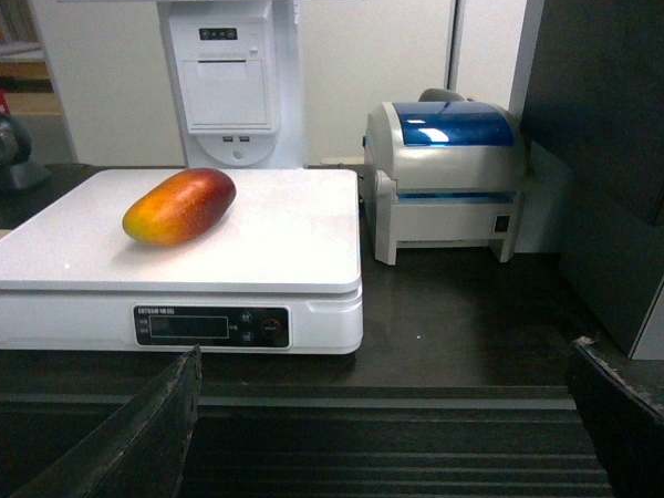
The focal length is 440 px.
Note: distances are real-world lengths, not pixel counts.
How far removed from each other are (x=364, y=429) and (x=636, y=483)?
0.349 m

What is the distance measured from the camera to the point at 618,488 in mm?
82

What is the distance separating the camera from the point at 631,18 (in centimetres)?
30.8

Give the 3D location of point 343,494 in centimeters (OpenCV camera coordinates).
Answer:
(1.2, 24.2, 43.4)

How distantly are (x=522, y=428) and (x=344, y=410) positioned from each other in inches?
6.42

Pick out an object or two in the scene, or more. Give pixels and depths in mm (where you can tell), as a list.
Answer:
- mango (178, 205): 399 mm
- scale (296, 236)

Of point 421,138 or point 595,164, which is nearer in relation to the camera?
point 595,164

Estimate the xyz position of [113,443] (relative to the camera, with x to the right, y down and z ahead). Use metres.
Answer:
(-0.035, 0.031, 0.071)

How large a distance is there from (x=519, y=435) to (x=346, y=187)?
1.065 feet

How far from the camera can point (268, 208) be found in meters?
0.498

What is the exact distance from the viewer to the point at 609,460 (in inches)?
3.28

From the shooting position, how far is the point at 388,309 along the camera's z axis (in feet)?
1.584

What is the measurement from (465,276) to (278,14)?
0.407 meters

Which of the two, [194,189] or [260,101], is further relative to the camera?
[260,101]

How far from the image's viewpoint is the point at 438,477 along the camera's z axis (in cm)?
42.3

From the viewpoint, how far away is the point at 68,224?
1.529 ft

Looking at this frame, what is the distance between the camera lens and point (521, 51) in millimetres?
506

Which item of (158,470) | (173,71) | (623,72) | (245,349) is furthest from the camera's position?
(173,71)
